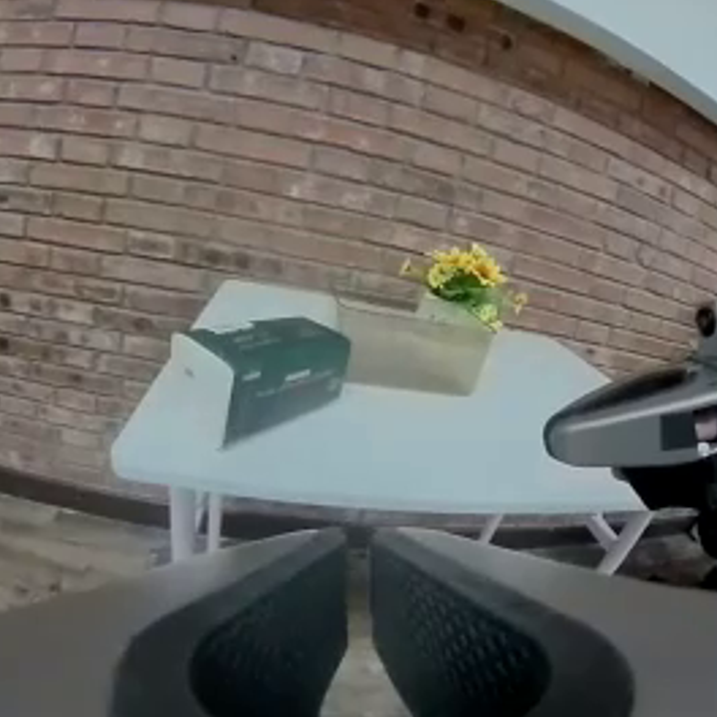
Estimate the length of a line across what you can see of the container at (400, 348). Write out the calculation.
Physical size ≈ 10.3 cm
Opposite edges: (410, 386), (416, 310)
Size in pixels = √((416 − 410)² + (386 − 310)²) = 76 px
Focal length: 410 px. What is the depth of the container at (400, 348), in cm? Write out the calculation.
Distance = focal length × physical size ÷ size in pixels = 410 × 10.3 ÷ 76 = 55.6 cm
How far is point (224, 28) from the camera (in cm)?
67.3
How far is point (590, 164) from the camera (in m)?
0.871
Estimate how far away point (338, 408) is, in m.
0.460
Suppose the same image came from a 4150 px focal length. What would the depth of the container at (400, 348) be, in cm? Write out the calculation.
Distance = focal length × physical size ÷ size in pixels = 4150 × 10.3 ÷ 76 = 562.4 cm
